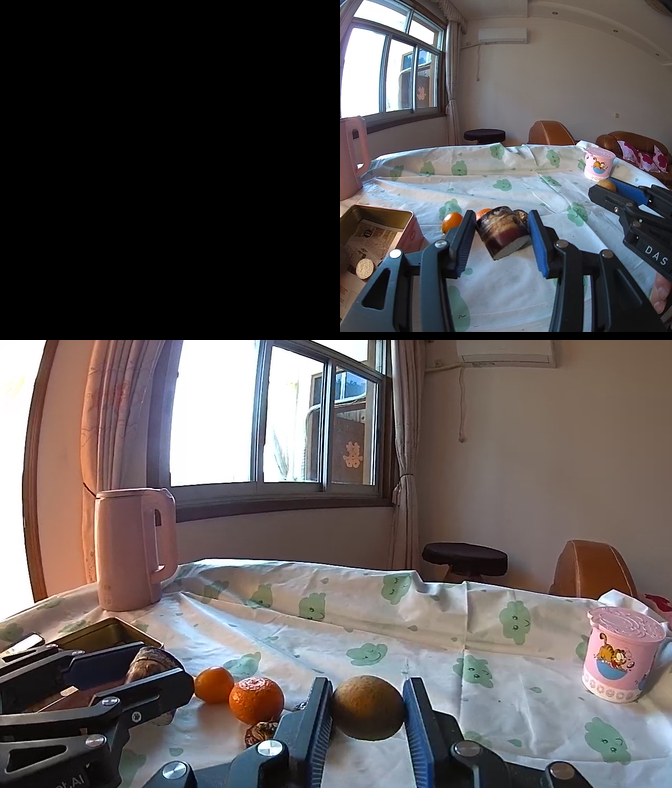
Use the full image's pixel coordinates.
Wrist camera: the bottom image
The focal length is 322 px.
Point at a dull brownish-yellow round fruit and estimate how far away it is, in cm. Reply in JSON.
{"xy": [367, 707], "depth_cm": 10.4}
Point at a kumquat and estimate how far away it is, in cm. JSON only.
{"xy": [212, 684], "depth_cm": 26.2}
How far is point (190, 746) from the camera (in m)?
0.211
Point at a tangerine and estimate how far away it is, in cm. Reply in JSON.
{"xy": [255, 700], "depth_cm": 23.4}
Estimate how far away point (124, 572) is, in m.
0.449
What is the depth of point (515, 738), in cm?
23.0
